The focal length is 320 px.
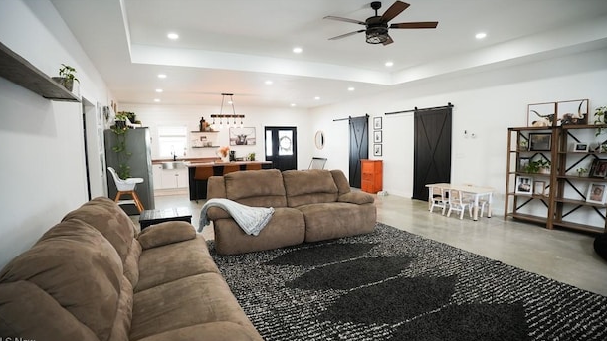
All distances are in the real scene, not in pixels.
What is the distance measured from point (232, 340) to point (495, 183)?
584 centimetres

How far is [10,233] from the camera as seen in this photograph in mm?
1716

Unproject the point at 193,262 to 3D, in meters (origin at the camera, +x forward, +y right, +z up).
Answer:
(2.18, -0.75, -0.64)

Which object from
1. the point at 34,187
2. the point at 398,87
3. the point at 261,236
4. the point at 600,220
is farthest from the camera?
the point at 398,87

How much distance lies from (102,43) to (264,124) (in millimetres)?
7030

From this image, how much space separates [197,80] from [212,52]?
3.52ft

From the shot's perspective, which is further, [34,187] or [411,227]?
[411,227]

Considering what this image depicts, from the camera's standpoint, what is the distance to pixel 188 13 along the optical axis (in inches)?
147

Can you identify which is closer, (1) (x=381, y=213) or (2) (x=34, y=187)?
(2) (x=34, y=187)

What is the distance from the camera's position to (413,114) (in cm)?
721

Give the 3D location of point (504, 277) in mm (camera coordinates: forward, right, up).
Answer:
(2915, 1868, -1001)

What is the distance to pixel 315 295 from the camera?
2619mm

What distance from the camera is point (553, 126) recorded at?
177 inches

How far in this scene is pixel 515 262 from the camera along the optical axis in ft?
10.9

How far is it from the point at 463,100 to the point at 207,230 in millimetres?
5257

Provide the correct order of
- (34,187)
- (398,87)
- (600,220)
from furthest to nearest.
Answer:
(398,87) > (600,220) > (34,187)

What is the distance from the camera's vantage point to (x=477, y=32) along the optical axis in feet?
14.6

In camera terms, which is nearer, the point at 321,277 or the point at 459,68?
the point at 321,277

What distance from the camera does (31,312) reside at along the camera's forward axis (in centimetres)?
93

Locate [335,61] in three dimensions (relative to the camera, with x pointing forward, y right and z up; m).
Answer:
(5.97, 0.61, 2.06)

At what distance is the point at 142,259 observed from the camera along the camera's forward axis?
2.31 meters

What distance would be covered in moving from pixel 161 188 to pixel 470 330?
8.57 m

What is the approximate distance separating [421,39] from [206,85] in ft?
13.9
